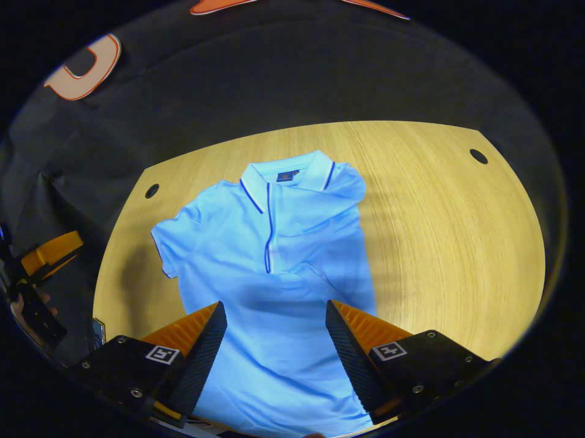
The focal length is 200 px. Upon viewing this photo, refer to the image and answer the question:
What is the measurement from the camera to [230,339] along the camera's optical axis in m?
0.191

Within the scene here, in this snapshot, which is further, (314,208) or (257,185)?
(257,185)

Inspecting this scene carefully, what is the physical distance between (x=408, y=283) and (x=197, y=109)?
0.517 m

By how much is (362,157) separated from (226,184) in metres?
0.260

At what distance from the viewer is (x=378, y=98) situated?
32.0 centimetres

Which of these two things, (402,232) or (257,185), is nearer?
(402,232)

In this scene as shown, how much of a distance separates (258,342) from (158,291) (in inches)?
8.71

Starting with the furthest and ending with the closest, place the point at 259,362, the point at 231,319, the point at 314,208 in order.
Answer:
1. the point at 314,208
2. the point at 231,319
3. the point at 259,362

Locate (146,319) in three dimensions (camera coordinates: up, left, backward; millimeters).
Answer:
(-215, 265, -239)

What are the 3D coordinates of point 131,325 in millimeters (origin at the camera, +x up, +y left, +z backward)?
(-249, 318, -233)

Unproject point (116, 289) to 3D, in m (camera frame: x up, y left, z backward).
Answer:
(-0.189, 0.409, -0.286)

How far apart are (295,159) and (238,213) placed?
154 millimetres

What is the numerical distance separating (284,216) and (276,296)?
12.3 cm

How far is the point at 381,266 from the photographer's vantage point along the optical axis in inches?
8.72

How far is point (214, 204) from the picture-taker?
33.4cm

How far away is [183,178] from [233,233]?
25.1 cm

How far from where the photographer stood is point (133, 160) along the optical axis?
42.9cm

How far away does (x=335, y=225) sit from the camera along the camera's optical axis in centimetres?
25.8

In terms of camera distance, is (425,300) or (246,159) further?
(246,159)

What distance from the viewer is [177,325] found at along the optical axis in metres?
0.090

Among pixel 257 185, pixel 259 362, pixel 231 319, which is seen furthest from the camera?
pixel 257 185

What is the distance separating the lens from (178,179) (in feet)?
1.368

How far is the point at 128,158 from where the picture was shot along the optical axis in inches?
16.24
